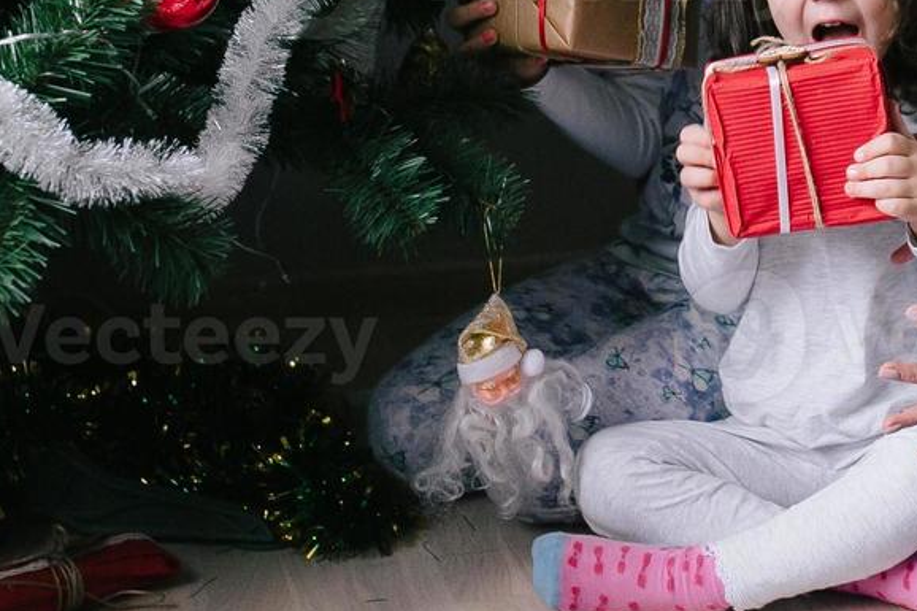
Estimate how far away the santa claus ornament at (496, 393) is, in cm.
189.6
